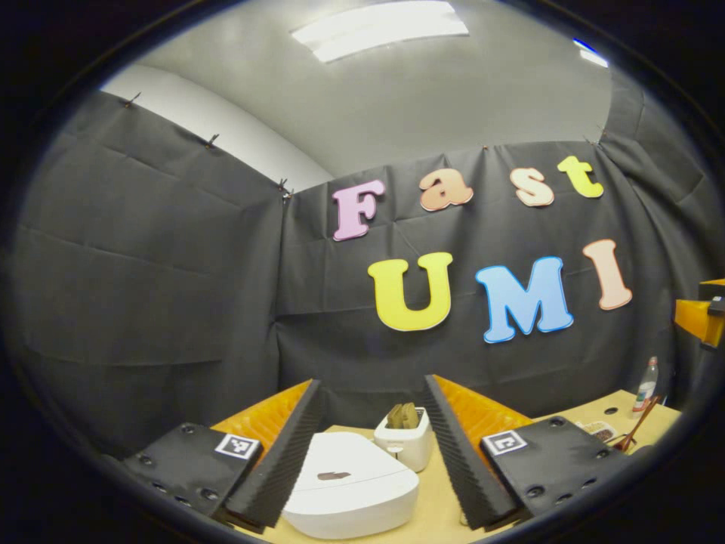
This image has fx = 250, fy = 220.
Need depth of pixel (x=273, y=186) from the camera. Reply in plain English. The z-distance from the camera to pixel (x=273, y=186) is 1.40 meters.
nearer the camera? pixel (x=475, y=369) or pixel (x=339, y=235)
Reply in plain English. Looking at pixel (x=475, y=369) and pixel (x=339, y=235), the camera sits closer to pixel (x=475, y=369).
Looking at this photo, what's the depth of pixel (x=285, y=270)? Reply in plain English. Pixel (x=285, y=270) lies at roughly 1.27 meters from the camera.
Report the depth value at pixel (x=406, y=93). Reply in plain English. In this image, the depth of pixel (x=406, y=93) is roughly 1.72 meters.
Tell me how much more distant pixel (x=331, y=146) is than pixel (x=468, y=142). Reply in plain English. The difference in camera distance, pixel (x=331, y=146) minus pixel (x=468, y=142), is 0.56 meters.
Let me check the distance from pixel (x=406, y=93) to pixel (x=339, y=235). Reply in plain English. The 3D distance between pixel (x=406, y=93) and pixel (x=339, y=235) comes to 1.95 meters.
